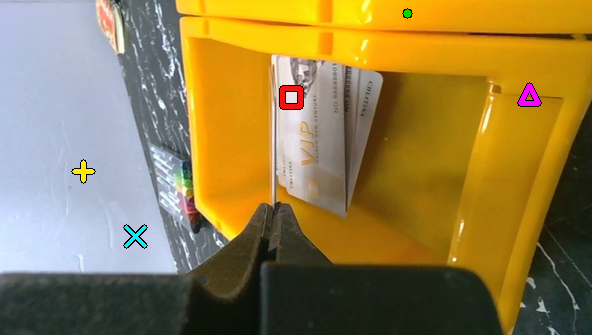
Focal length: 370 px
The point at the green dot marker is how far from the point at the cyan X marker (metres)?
0.698m

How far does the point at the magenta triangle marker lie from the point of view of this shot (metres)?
0.104m

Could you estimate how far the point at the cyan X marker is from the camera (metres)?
0.689m

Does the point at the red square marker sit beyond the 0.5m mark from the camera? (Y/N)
N

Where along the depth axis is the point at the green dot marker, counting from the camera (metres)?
0.099m

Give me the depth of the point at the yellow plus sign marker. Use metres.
0.654m

